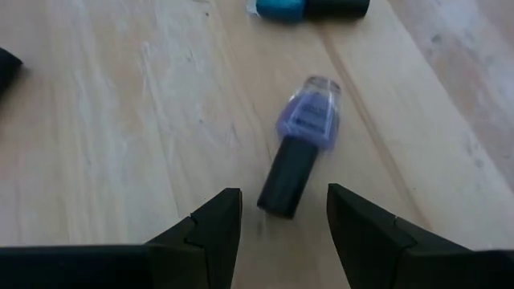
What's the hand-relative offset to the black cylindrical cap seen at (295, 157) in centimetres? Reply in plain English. The fingertips will meet the black cylindrical cap seen at (295, 157) after a gripper-frame move of 0.5 cm right, 1.5 cm up and 0.3 cm forward.
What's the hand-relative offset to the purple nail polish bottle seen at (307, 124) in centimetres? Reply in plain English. The fingertips will meet the purple nail polish bottle after a gripper-frame move of 1.0 cm right, 2.7 cm up and 0.9 cm forward.
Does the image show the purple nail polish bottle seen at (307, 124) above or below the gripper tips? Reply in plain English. The purple nail polish bottle seen at (307, 124) appears above the gripper tips in the image.
